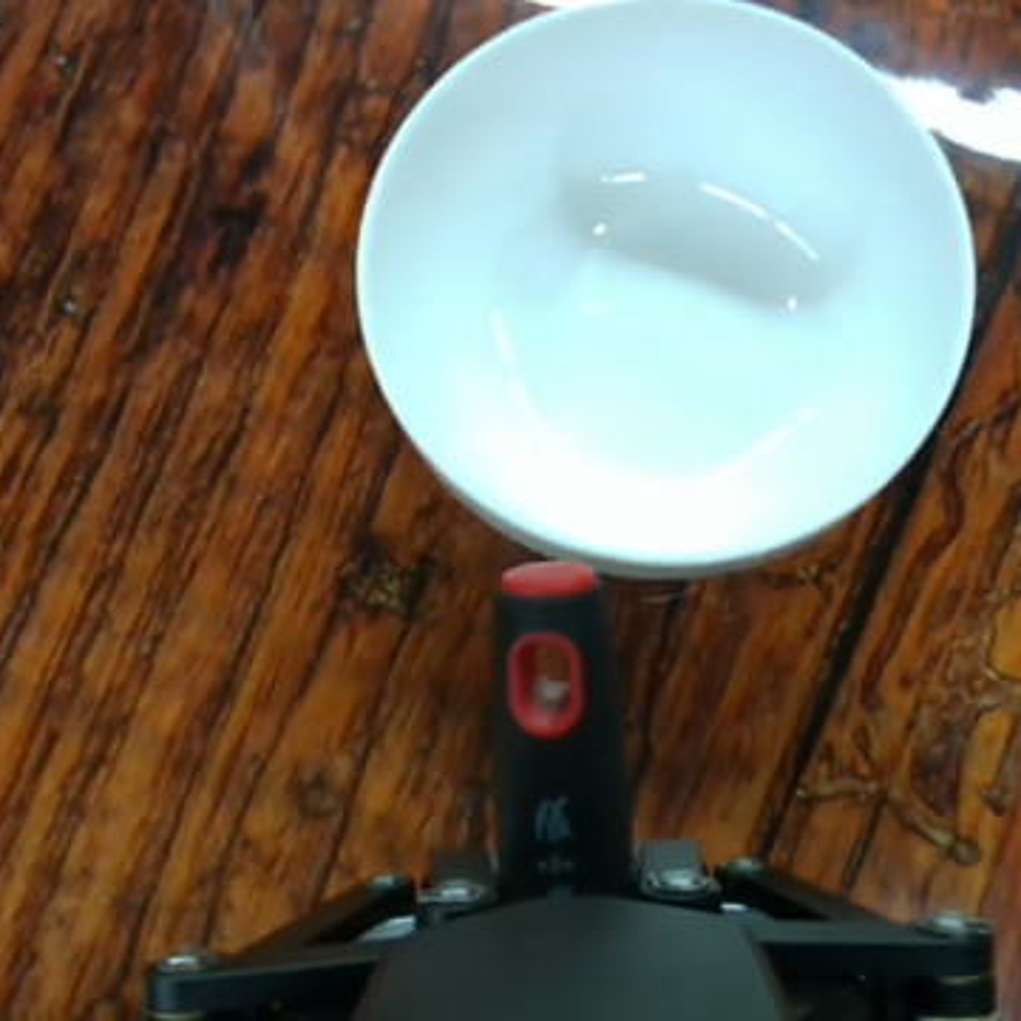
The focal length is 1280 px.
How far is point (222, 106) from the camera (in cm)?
41.1
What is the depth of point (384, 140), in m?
0.409
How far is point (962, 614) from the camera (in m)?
0.377
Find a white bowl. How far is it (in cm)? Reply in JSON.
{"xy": [667, 250], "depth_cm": 38.6}
